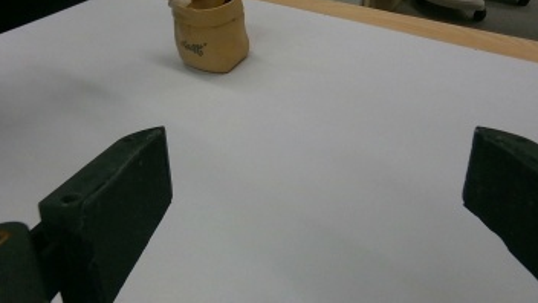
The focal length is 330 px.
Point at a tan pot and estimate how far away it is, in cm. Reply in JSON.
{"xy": [211, 39], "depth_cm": 34.9}
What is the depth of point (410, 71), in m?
0.361
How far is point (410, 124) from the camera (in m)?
0.298
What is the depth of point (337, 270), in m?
0.205
